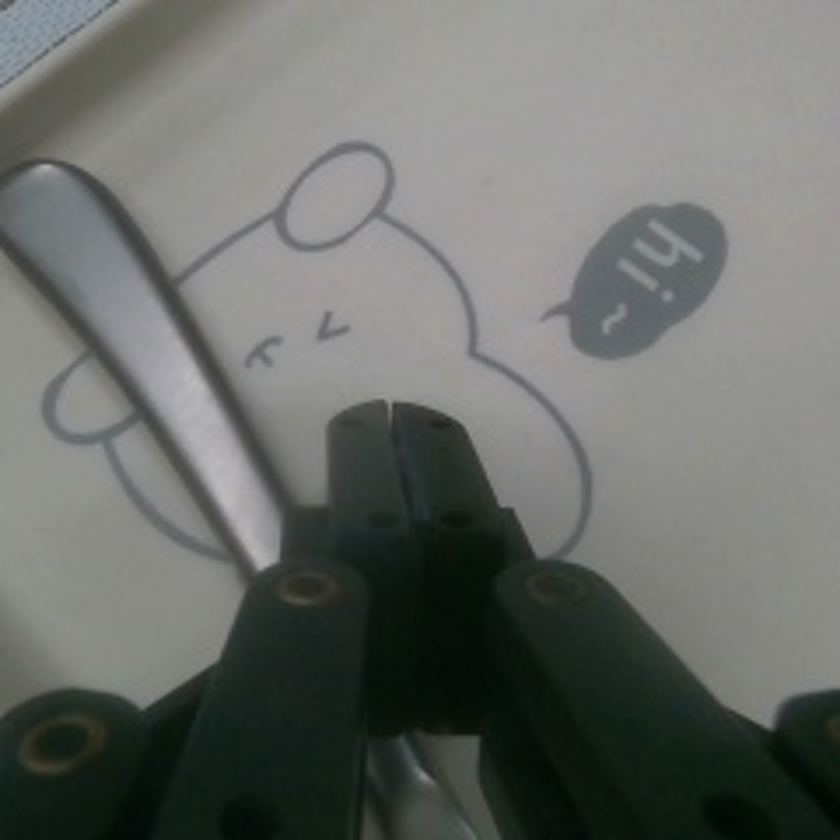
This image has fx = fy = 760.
Which side edge of the image, right or left, would the dark speech bubble reach if pushed sideways along the longest route out?

left

With pixel x increasing to the right, is the dark speech bubble's x-coordinate minus the image centre's x positive or negative?

positive

